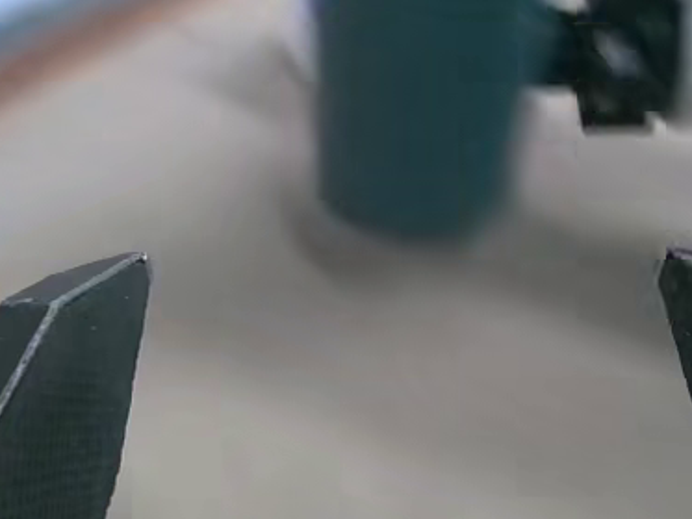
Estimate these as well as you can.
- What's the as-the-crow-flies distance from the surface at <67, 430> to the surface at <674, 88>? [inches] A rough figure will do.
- 10 in
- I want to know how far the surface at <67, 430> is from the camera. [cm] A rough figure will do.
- 7 cm
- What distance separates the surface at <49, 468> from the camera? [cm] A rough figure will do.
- 7 cm
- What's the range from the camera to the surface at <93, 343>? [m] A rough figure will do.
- 0.08 m
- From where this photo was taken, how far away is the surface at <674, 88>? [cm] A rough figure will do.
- 26 cm
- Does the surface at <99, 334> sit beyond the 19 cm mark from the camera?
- No
